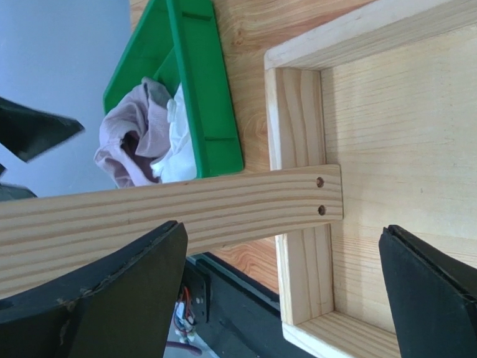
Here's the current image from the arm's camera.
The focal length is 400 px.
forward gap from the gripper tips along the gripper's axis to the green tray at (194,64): 11.6 inches
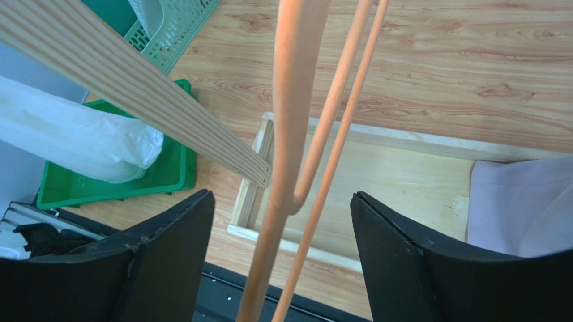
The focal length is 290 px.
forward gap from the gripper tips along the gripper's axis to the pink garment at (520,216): 4.6 inches
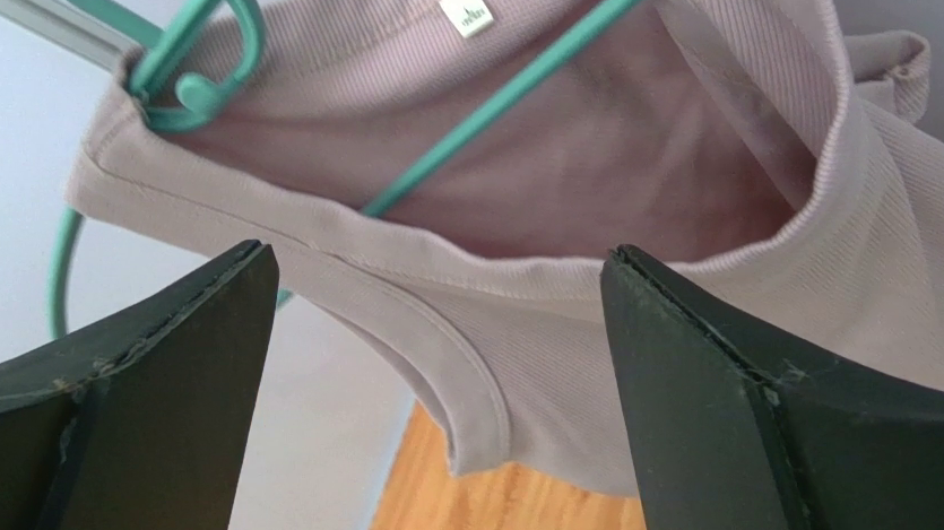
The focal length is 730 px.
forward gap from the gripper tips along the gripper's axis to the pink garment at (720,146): 4.5 inches
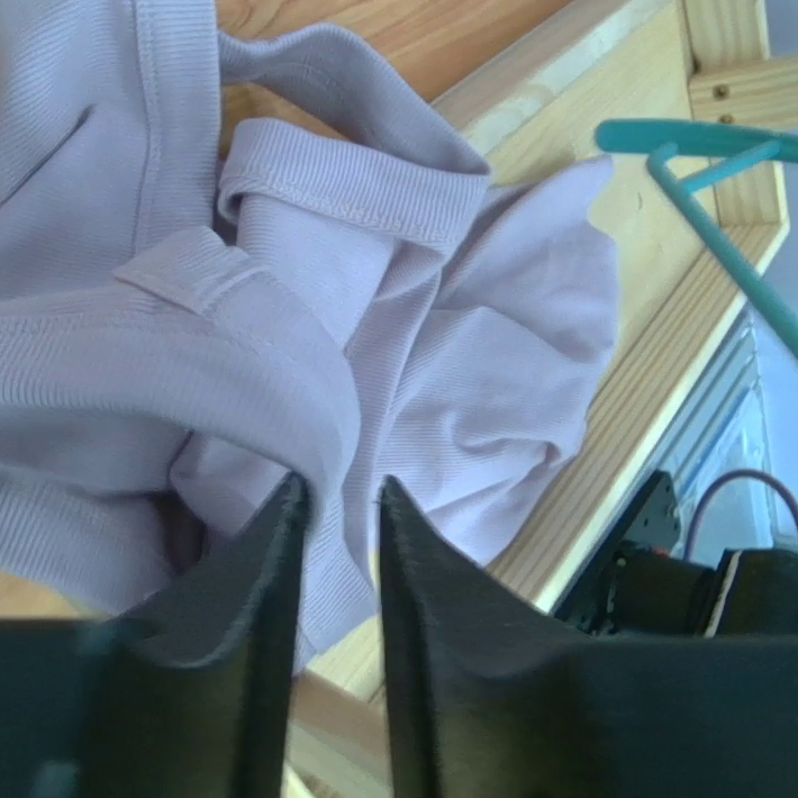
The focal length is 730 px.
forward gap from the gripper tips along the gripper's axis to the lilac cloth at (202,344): 1.0 inches
